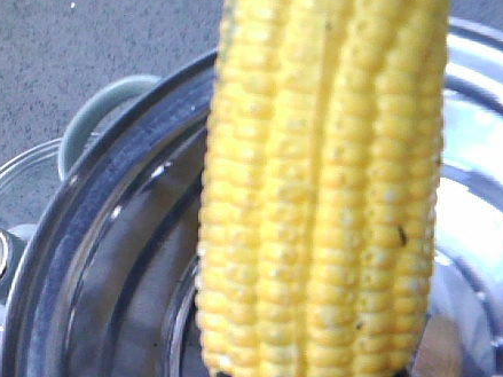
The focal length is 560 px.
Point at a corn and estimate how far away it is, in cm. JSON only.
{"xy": [324, 152], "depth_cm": 9.1}
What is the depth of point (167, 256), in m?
0.248
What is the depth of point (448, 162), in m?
0.226
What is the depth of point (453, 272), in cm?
25.2
